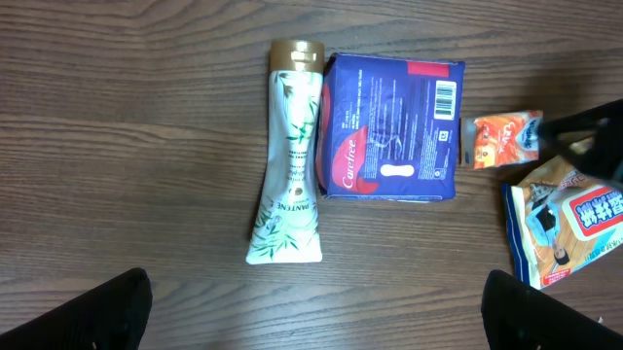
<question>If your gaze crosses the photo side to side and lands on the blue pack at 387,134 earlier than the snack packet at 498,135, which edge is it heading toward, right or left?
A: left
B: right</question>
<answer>B</answer>
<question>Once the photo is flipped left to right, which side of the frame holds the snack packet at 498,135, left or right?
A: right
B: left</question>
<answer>B</answer>
